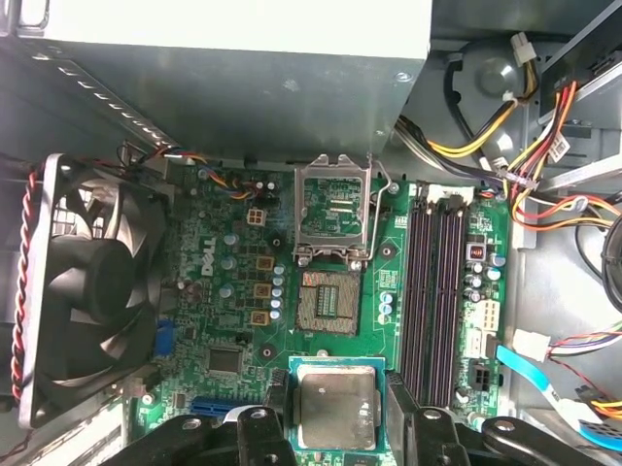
(1) Camera distance of the cpu near (335, 406)? Measure in cm. No need to be exact.
Solution: 15 centimetres.
(2) How far away does the square processor socket near (329, 304) sit from the point where this was shot? Measure in cm. No need to be exact.
Solution: 26 centimetres.
(3) Determine the distance from pixel (514, 150) to the black bladed cooling fan near (88, 292). Measure in cm. No need to be exact.
Solution: 27 centimetres.
(4) Depth to pixel (509, 183), please. Measure in cm. No need to be exact.
Solution: 23 centimetres.
(5) Is pixel (20, 267) nearer to the point the photo was taken from than the black bladed cooling fan near (88, 292)? True or false?
Solution: True.
